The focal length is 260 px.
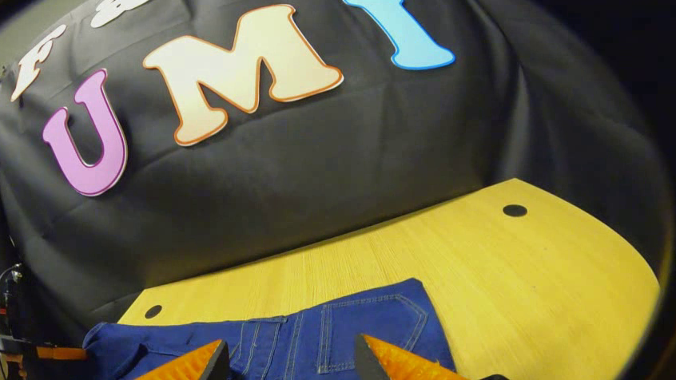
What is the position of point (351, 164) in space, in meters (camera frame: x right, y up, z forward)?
(0.028, 0.059, 0.521)

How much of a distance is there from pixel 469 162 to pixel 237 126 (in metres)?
0.54

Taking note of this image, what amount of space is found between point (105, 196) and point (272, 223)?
0.43m

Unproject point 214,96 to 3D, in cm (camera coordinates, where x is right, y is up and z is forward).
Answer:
(-23.0, 22.3, 43.8)

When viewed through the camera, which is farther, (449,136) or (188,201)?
(449,136)

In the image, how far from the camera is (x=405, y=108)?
0.52 metres

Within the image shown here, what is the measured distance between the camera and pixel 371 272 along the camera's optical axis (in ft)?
1.35

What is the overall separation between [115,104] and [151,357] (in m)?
0.60

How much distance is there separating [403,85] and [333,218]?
14.68 inches

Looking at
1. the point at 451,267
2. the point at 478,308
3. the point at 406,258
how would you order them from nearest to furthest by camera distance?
the point at 478,308
the point at 451,267
the point at 406,258

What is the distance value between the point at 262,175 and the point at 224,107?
6.93 inches

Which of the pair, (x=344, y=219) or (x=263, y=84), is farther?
(x=344, y=219)

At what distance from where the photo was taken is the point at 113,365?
20.1 centimetres

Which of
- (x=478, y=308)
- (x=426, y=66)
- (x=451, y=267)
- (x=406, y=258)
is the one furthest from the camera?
(x=426, y=66)

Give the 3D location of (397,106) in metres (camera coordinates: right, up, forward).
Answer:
(0.133, 0.205, 0.514)

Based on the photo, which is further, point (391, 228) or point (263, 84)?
point (391, 228)

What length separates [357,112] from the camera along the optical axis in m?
0.50

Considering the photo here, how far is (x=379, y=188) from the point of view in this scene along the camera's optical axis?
54.8cm

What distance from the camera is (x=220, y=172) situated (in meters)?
0.47

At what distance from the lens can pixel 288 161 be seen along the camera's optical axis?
494 mm

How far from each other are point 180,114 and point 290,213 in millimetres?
334

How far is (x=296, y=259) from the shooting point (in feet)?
1.70

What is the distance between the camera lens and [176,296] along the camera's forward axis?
458 millimetres
